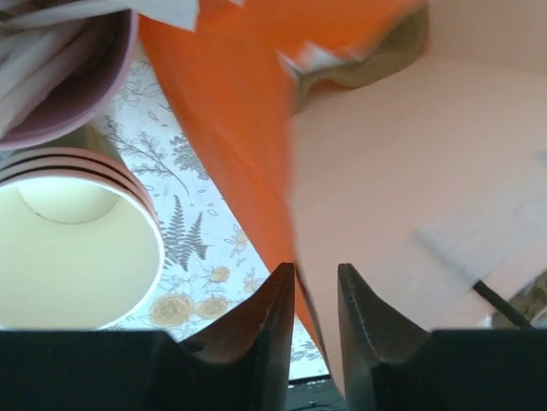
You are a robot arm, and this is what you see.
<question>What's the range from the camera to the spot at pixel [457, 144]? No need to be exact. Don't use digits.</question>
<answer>Two hundred fifty-four millimetres</answer>
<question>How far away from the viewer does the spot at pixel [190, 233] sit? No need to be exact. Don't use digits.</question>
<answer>Three hundred eighty-four millimetres</answer>
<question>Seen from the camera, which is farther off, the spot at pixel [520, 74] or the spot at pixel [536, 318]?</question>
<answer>The spot at pixel [536, 318]</answer>
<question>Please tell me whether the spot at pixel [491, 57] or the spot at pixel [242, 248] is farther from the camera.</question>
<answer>The spot at pixel [242, 248]</answer>
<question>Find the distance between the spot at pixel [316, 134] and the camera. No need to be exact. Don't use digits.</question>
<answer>Three hundred eleven millimetres</answer>
